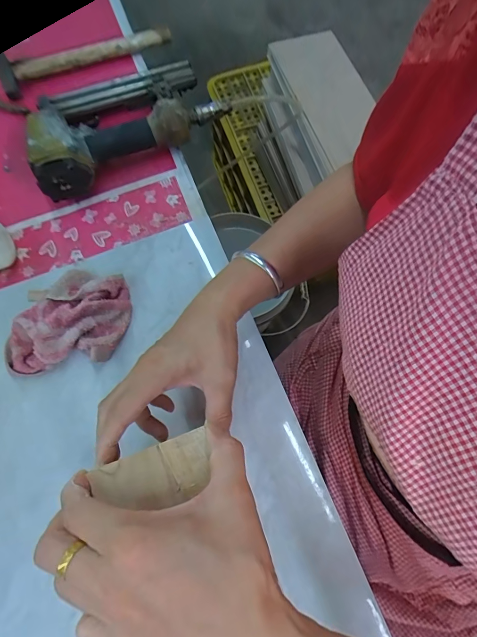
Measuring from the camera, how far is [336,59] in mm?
629

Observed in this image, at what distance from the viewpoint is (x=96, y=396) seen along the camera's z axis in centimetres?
38.4

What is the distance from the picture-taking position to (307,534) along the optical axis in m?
0.346

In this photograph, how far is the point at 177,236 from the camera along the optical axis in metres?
0.429

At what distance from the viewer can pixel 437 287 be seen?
0.183m

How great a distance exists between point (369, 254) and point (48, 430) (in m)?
0.361

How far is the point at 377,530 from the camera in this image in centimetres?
35.4

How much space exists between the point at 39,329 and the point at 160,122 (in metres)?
0.285

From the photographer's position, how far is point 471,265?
0.173m

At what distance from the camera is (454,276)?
0.588 ft

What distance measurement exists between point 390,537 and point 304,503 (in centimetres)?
8.8

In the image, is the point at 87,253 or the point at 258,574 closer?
the point at 258,574

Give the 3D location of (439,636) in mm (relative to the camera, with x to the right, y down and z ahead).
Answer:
(216, 342, 381)

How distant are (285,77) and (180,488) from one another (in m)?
0.673

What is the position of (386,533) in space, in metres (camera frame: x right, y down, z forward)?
(0.146, 0.212, 0.349)

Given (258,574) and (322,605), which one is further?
(322,605)

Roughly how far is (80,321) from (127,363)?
6.6cm

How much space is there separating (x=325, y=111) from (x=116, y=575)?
0.683 m

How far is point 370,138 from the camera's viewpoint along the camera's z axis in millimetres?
299

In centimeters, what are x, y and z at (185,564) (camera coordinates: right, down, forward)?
(-2.7, 12.7, 18.3)

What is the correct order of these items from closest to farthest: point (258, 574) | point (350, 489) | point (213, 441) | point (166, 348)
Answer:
point (258, 574), point (213, 441), point (166, 348), point (350, 489)

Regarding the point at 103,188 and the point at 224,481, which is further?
the point at 103,188

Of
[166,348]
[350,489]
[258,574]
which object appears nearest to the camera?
[258,574]
